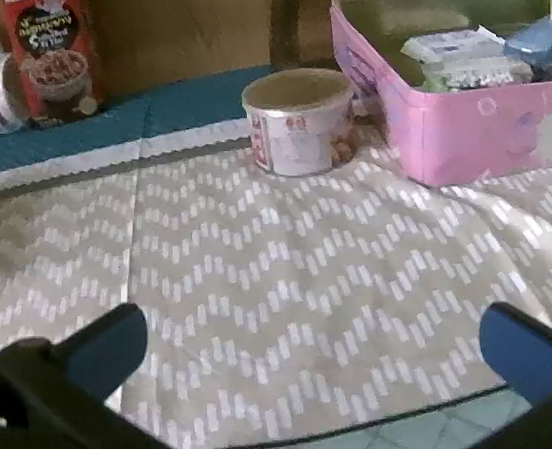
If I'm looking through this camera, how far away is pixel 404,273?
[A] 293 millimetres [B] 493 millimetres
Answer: A
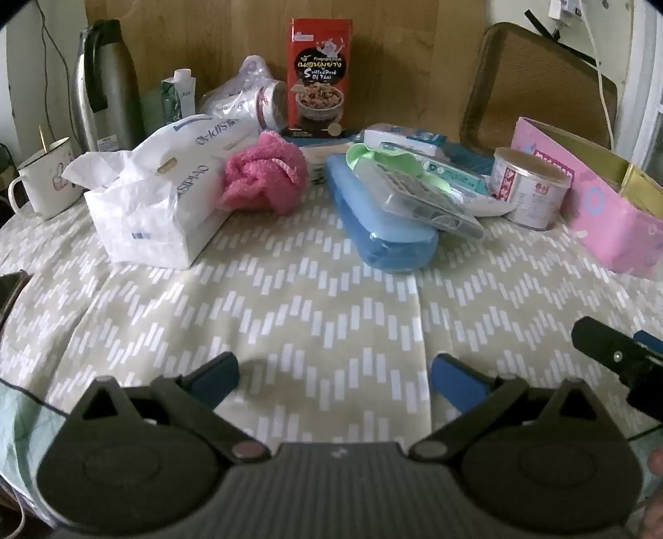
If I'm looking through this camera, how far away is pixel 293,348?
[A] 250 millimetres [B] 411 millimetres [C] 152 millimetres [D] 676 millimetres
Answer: C
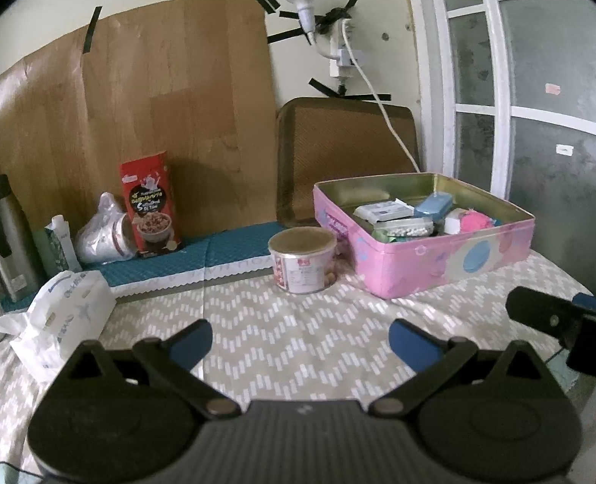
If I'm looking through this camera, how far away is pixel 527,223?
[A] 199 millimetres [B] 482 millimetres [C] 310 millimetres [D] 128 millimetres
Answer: C
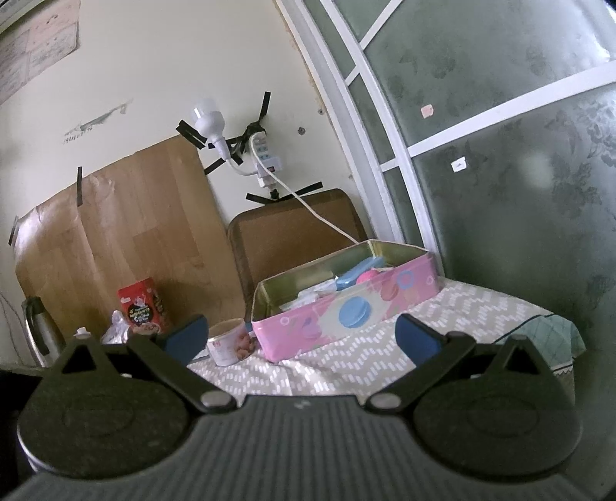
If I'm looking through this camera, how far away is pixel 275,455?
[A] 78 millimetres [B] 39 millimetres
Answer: B
